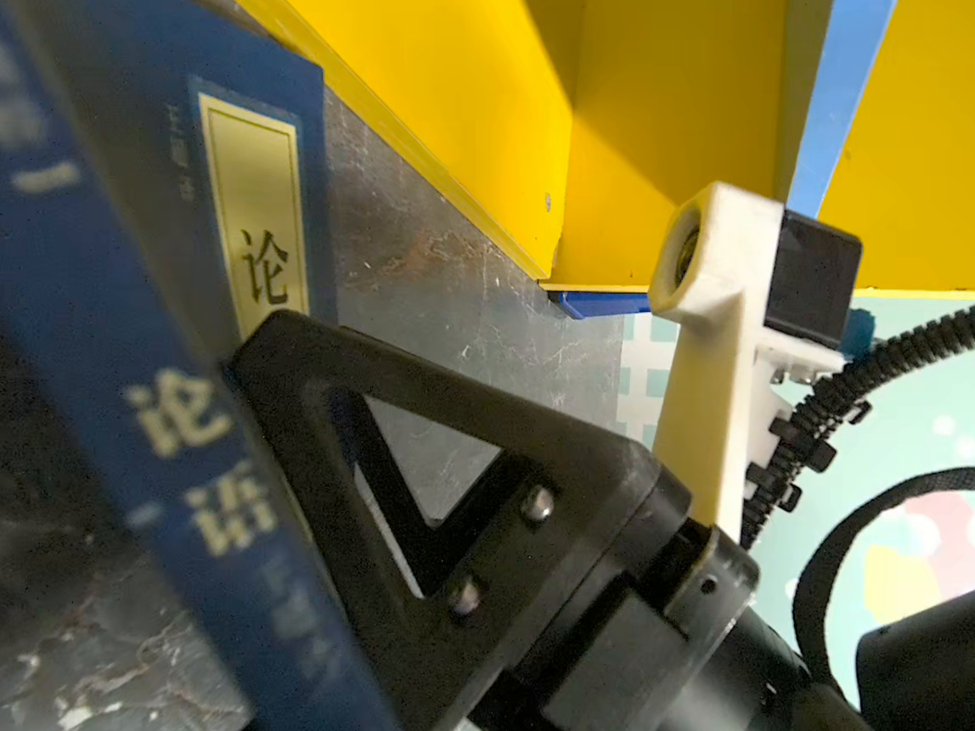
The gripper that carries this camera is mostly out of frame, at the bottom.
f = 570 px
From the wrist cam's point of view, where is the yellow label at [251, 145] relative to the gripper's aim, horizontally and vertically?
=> 72 millimetres to the left and 77 millimetres up to line up with the yellow label.
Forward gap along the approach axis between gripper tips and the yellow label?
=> I'd say 86 millimetres.
